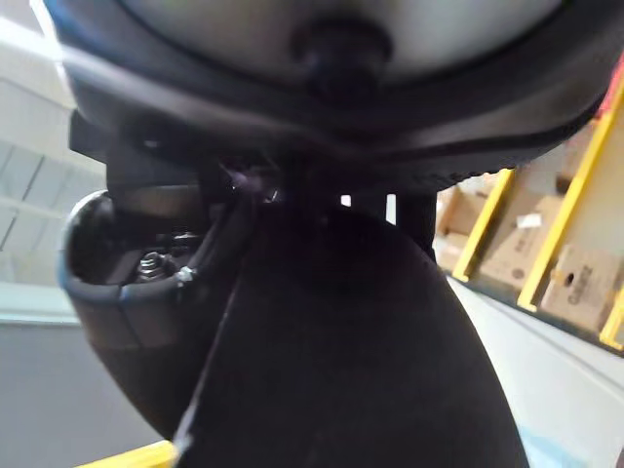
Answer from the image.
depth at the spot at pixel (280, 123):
5 cm
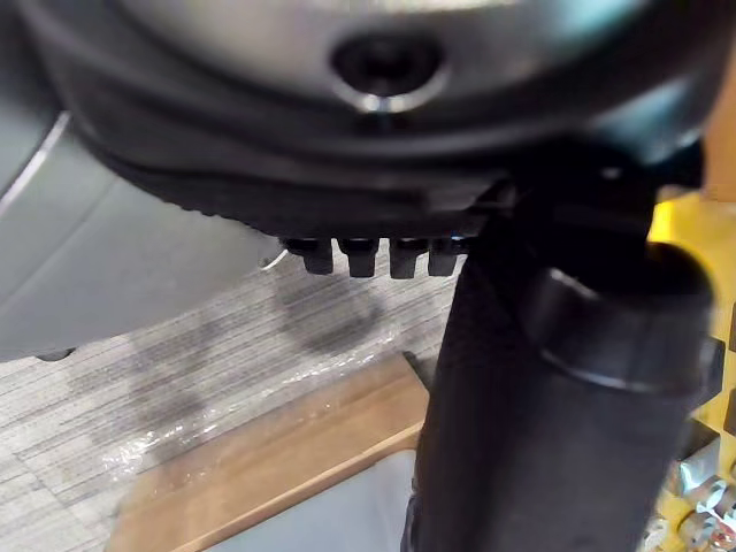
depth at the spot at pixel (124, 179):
7 cm
